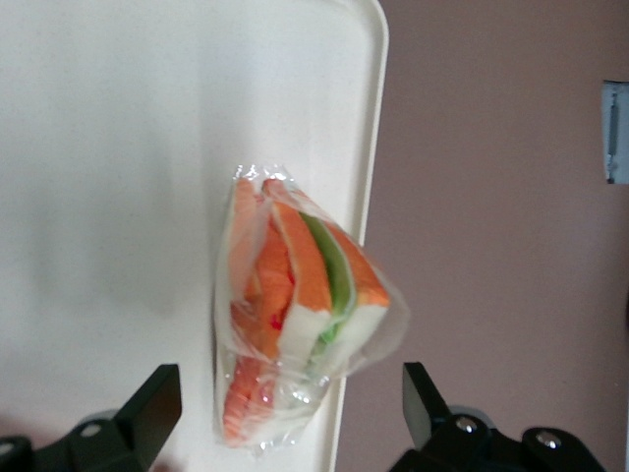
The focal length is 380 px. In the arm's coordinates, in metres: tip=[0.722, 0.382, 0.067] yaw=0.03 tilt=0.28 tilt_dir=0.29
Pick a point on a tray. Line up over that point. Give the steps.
Tray: at (119, 147)
Going straight down, the gripper lands at: (295, 366)
Offset right in the picture ≈ -0.077 m
Offset up in the picture ≈ 0.099 m
Picture right, in the arm's axes = (cos(yaw), sin(yaw)) = (cos(0.03), sin(0.03)) = (1.000, 0.030)
Picture up, in the arm's axes = (-sin(yaw), cos(yaw)) = (-0.030, 1.000)
Move = offset right × picture right + offset up × picture up = -0.077 × (1.000, 0.030) + 0.099 × (-0.030, 1.000) = (-0.080, 0.097) m
Target = tip + move = (0.722, 0.382) + (-0.080, 0.097) = (0.642, 0.479) m
Length of the move = √((-0.080)² + 0.097²) = 0.126 m
Already lined up (within 0.02 m)? 0.126 ≥ 0.02, so no
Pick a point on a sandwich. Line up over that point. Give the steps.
Sandwich: at (294, 324)
Going straight down, the gripper lands at: (295, 366)
Offset right in the picture ≈ -0.006 m
Offset up in the picture ≈ 0.025 m
Picture right, in the arm's axes = (cos(yaw), sin(yaw)) = (cos(0.03), sin(0.03)) = (1.000, 0.030)
Picture up, in the arm's axes = (-sin(yaw), cos(yaw)) = (-0.030, 1.000)
Move = offset right × picture right + offset up × picture up = -0.006 × (1.000, 0.030) + 0.025 × (-0.030, 1.000) = (-0.007, 0.025) m
Target = tip + move = (0.722, 0.382) + (-0.007, 0.025) = (0.715, 0.407) m
Length of the move = √((-0.007)² + 0.025²) = 0.026 m
Already lined up (within 0.02 m)? 0.026 ≥ 0.02, so no
